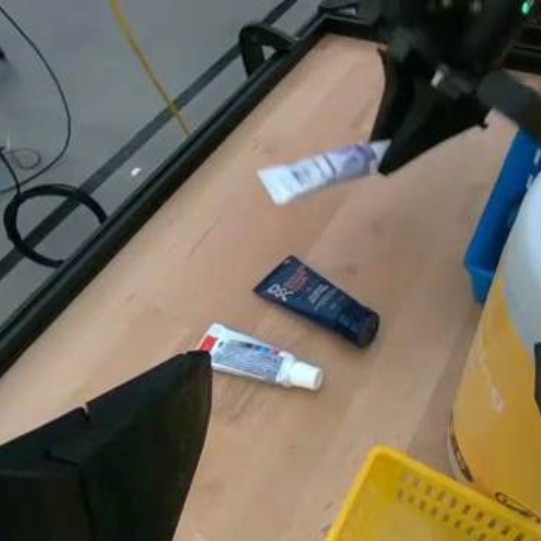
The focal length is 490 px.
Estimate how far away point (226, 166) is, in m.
0.491
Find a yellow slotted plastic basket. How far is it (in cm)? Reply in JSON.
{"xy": [406, 504], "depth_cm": 28.9}
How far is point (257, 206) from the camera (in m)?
0.453
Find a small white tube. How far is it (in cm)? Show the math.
Location: (296, 179)
Endpoints: (267, 188), (383, 156)
Size in pixels = √((383 - 267)² + (188 - 156)²) = 120 px
Physical size ≈ 8.9 cm
Distance from the camera = focal length × physical size / size in pixels = 490 × 8.9 / 120 = 36.3 cm
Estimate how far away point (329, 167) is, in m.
0.340
